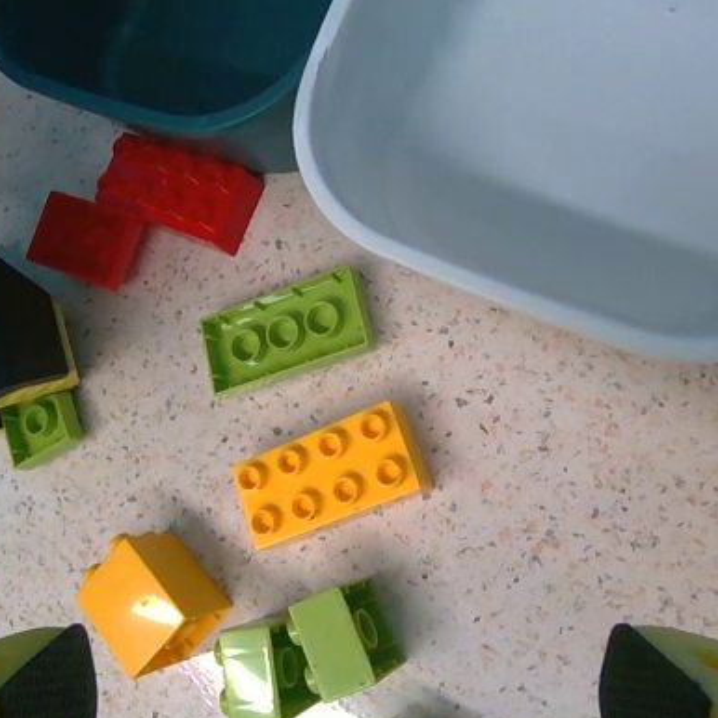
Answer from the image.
[request] The green brick seen at 302,328 sits on which side of the fingers, left or right?
[reply] Left
[request] how far r the fingers from the yellow lego seen at 356,464
In cm, please. Write numbers in words.
[reply] Fifteen centimetres
[request] What's the depth of the green brick seen at 302,328 in this frame, in cm? Write numbers in words.
[reply] Twenty-seven centimetres
